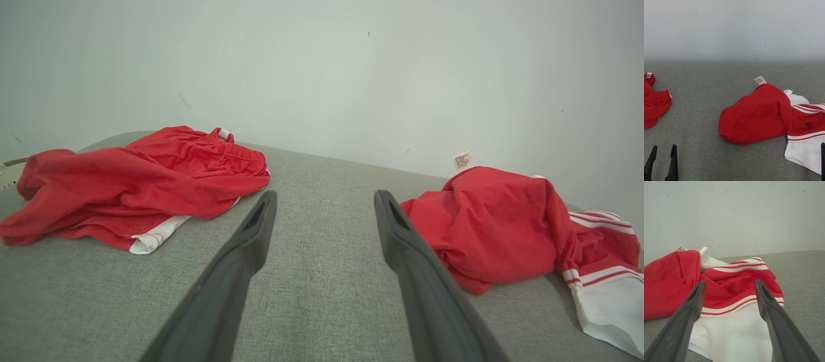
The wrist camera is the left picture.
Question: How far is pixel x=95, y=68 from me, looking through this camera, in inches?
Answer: 20.3in.

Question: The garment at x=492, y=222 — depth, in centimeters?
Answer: 23.8cm.

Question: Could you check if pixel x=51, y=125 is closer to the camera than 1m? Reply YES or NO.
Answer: YES.

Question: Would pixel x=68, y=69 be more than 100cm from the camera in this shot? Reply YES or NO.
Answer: NO.

